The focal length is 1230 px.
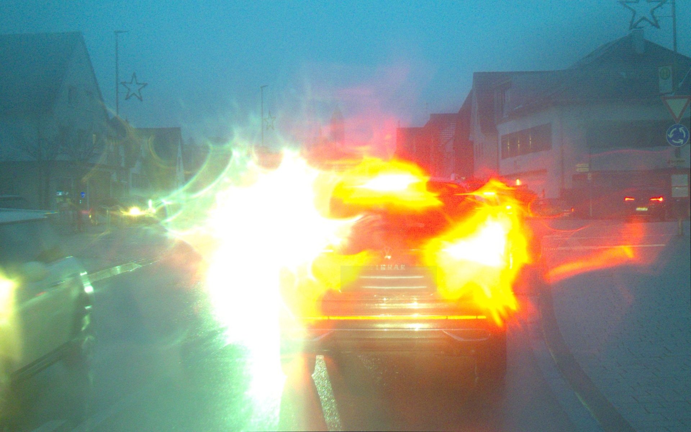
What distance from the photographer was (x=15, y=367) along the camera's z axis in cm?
839

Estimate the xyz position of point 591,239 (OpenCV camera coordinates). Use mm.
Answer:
(6726, 740, 33451)

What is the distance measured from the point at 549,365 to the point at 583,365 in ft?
1.02

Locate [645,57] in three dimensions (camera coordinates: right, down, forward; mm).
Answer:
(7994, -4051, 32646)

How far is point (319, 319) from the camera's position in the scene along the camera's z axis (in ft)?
29.7

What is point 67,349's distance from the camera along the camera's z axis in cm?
971

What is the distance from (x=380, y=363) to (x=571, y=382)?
173 centimetres

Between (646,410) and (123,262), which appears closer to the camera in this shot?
(646,410)

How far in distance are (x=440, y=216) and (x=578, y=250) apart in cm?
1902

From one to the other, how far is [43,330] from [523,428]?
3.55 metres

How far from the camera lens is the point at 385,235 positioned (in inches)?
356

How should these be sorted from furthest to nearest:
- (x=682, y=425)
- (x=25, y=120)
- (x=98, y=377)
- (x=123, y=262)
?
(x=25, y=120)
(x=123, y=262)
(x=98, y=377)
(x=682, y=425)

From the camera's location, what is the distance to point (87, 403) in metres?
9.19

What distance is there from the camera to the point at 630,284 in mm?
18180

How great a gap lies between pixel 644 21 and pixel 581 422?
25.8m

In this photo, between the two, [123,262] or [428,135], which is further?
[123,262]

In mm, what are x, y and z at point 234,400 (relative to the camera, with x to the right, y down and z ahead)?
(-801, 1378, 9063)

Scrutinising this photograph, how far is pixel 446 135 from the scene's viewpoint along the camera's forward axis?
895 cm

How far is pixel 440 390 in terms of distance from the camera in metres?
9.03

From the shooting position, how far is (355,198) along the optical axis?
9.22 m

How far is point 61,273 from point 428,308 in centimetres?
280

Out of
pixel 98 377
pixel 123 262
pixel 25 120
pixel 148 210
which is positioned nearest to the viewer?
pixel 98 377

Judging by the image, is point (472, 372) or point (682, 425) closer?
point (682, 425)
